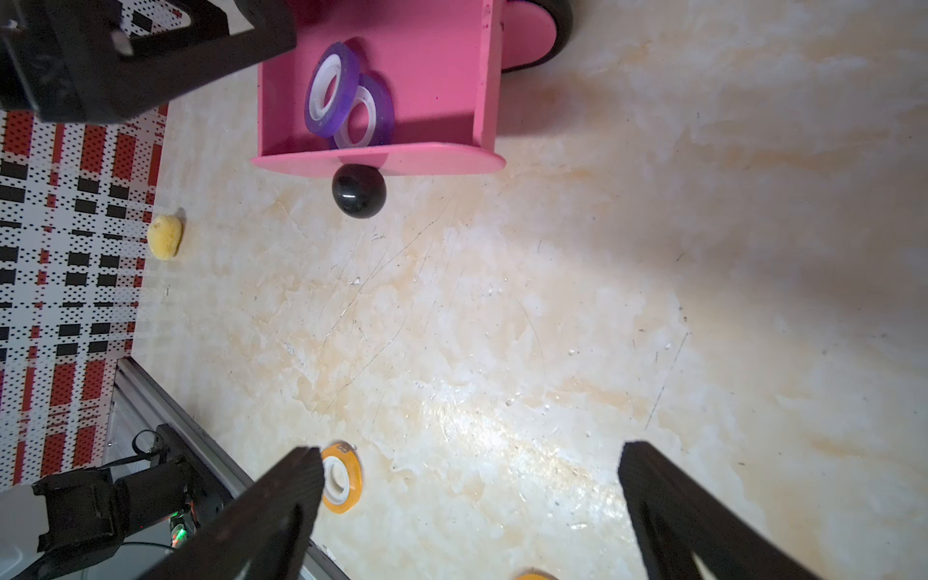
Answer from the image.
**Question:** sideways and vertical correction to aim the gripper at the drawer at (441, 76), in centimeters? Round it.
**Answer:** left by 2; up by 10

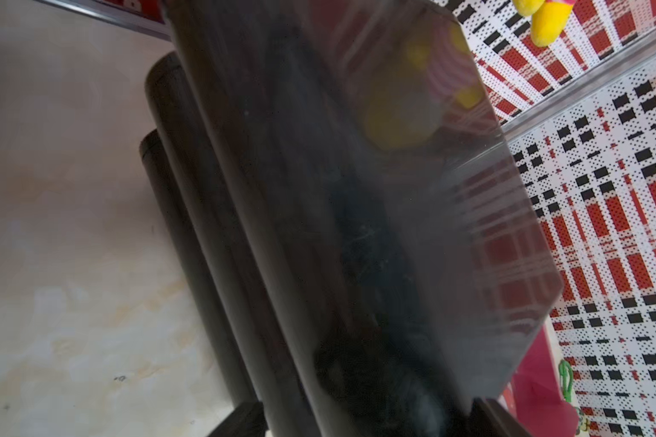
**Question:** sideways and vertical correction to aim the gripper at the black chest at (307, 177), in centimeters? Round it.
**Answer:** left by 2; up by 7

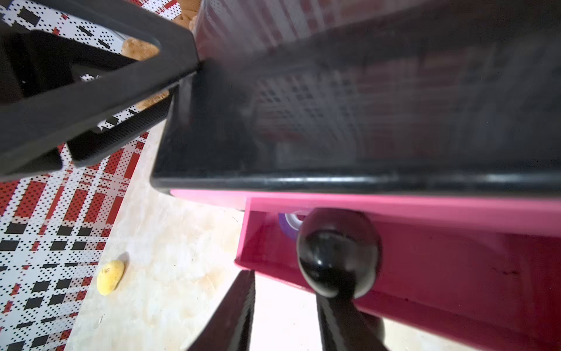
**Question:** sideways and vertical correction to aim the gripper at the round black knob at (338, 251), in centimeters? Round it.
**Answer:** right by 2; up by 4

